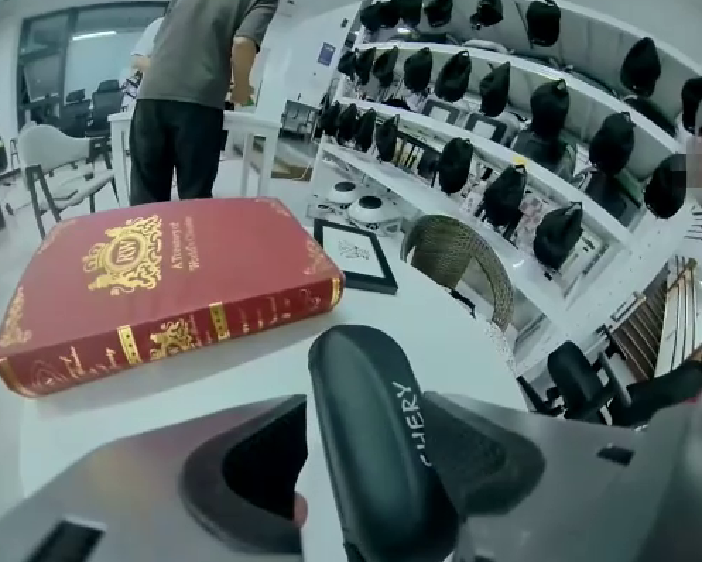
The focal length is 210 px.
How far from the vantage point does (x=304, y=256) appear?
194 mm

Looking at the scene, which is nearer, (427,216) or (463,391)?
(463,391)

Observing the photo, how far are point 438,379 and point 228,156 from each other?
3.870 meters

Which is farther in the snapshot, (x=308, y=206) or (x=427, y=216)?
(x=308, y=206)

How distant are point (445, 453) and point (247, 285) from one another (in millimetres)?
154

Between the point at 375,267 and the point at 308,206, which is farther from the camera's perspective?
the point at 308,206

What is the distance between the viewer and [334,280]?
7.27 inches

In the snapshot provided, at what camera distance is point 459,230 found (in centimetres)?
76.6

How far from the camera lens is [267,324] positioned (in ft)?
0.514

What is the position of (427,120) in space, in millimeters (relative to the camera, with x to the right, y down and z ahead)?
(378, -829, 914)

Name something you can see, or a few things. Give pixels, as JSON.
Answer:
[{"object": "black oval hard-shell glasses case", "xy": [379, 500]}]

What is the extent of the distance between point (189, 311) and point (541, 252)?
0.998 metres

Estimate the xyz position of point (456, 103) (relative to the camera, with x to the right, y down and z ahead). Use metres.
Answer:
(0.605, -1.057, 0.969)

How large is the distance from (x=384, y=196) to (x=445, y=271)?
3.415 ft

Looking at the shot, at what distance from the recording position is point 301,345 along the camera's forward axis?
177 mm

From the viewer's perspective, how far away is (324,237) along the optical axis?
0.313 metres

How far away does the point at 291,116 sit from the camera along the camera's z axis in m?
3.584

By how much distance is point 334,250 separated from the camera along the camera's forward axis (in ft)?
0.980
